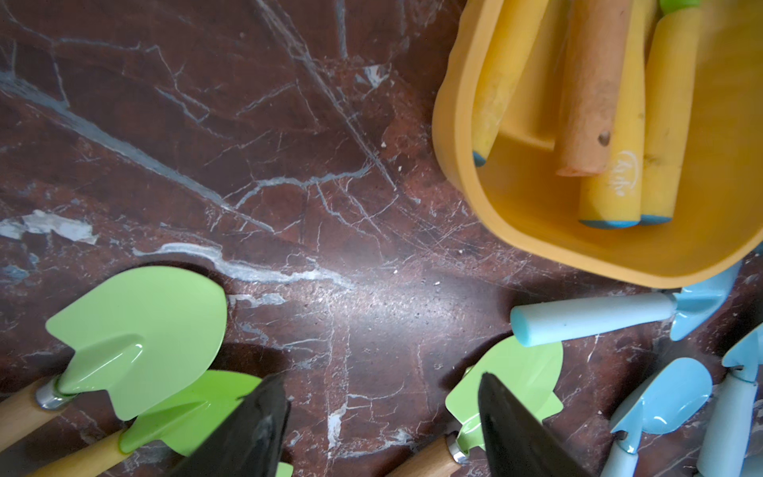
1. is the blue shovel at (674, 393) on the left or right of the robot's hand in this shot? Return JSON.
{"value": "right"}
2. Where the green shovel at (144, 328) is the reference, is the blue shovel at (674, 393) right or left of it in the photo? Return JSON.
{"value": "right"}
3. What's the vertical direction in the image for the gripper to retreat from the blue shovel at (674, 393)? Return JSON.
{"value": "up"}
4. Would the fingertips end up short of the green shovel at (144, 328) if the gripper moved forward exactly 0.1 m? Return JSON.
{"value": false}
